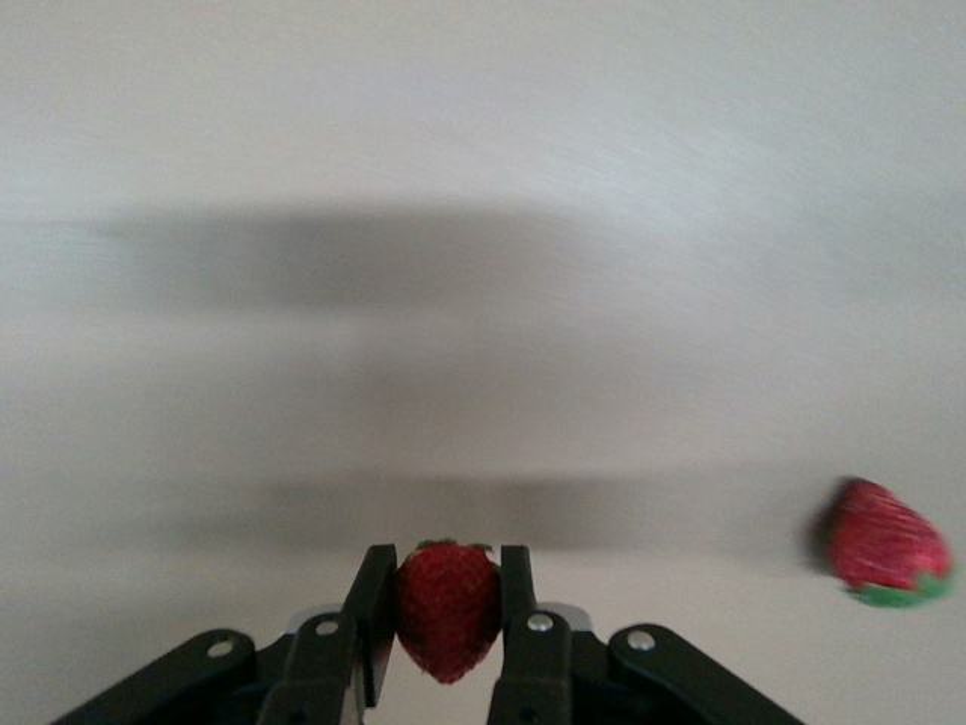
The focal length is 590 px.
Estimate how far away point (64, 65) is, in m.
0.170
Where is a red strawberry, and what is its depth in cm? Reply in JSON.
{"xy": [447, 582], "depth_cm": 14.1}
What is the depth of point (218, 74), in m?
0.169
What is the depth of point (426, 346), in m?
0.186
